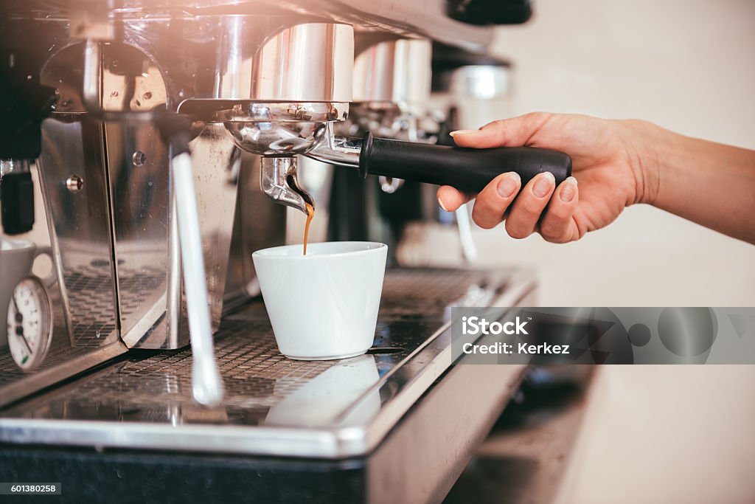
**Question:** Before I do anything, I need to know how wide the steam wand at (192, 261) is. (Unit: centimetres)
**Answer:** 1.0 cm.

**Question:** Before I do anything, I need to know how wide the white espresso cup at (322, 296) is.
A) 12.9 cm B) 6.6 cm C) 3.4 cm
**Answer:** B)

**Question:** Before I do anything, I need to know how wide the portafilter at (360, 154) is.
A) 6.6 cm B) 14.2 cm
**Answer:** A)

